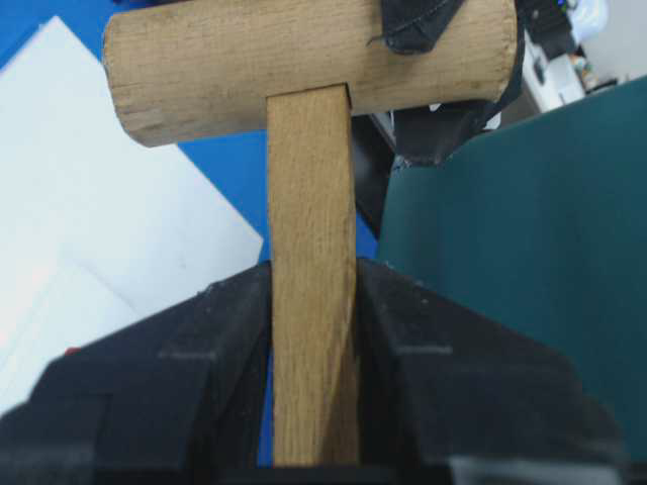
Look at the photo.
Seen from the camera, the flat handle seen at (309, 253) lies at a depth of 14.5 cm.
Relative to the camera, the surface at (81, 177) sits at a depth of 40.3 cm.
Of the surface at (150, 387) and the surface at (204, 119), the one farther from the camera is the surface at (204, 119).
